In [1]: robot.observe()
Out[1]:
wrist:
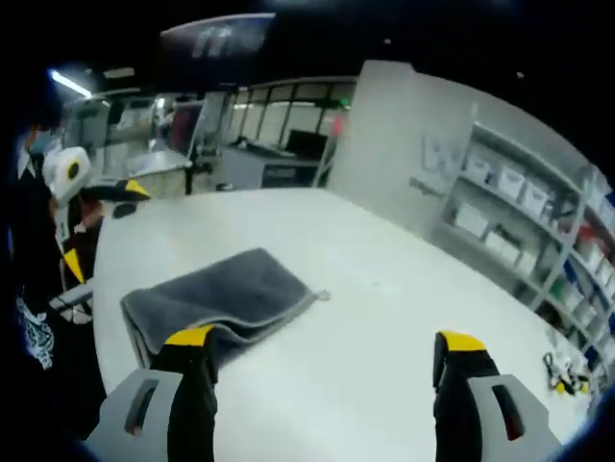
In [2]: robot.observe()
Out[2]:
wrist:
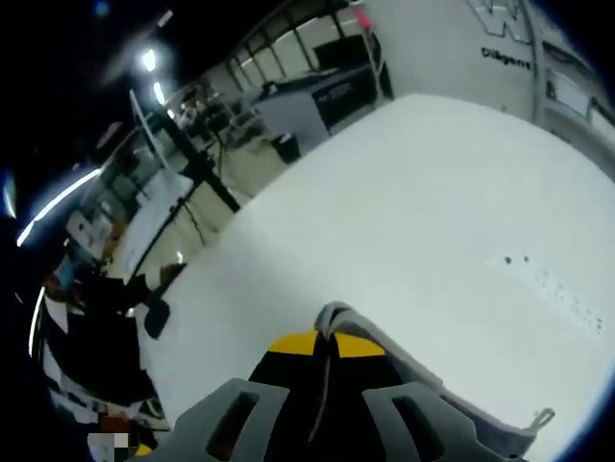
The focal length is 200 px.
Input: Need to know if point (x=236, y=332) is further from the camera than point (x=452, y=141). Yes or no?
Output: No
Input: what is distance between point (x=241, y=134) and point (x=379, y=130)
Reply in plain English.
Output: Around 319.7 centimetres, point to point.
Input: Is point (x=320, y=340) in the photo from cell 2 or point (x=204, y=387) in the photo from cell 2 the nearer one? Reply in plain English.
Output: That would be point (x=320, y=340) in the photo from cell 2.
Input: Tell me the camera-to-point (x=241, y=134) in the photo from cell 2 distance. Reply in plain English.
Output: Somewhere near 287.7 centimetres.
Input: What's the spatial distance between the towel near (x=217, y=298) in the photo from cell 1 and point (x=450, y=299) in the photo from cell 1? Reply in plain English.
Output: Best guess: 62.0 centimetres.
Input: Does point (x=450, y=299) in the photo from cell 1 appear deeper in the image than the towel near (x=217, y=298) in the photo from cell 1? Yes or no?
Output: Yes
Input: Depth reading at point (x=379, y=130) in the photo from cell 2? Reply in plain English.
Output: I'd say 45.4 centimetres.
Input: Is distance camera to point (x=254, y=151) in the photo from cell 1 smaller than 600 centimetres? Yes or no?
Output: Yes
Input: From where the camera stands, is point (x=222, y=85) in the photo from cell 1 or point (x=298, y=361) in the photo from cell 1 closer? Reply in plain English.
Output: Pretty sure it's point (x=298, y=361) in the photo from cell 1.
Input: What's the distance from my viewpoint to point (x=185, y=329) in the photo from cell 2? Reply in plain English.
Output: I'd say 28.7 centimetres.
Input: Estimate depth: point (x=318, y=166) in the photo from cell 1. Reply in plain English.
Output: 278.0 centimetres.
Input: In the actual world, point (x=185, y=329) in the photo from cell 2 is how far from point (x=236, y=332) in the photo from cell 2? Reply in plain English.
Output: My estimate is 13.4 centimetres.
